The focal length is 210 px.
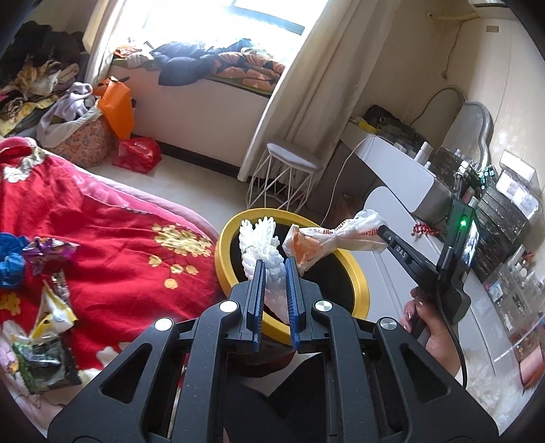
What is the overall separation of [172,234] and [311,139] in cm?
120.7

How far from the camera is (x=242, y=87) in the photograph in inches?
46.17

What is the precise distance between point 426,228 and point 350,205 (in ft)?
2.368

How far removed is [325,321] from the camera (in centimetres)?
7.3

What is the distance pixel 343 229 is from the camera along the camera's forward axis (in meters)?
0.317

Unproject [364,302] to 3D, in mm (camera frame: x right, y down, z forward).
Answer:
(154, 143, 306)

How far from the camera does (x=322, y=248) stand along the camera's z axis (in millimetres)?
307

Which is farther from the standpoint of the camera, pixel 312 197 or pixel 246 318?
pixel 312 197

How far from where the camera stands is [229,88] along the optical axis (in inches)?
46.41

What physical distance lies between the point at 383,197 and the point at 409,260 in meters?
0.599

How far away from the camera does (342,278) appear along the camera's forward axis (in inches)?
15.14

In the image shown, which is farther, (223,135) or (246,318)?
(223,135)

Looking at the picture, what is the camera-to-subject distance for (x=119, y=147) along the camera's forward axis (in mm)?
1094

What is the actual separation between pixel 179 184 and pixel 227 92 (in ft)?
2.250

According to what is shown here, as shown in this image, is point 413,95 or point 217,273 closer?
point 217,273

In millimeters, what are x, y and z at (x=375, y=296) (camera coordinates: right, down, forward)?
(327, 253, 577)

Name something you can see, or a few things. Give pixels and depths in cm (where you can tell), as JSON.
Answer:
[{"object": "yellow-rimmed round black bin", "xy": [231, 224], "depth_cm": 32.6}, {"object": "white foam net sleeve", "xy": [264, 252]}]

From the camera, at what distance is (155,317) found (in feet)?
0.594
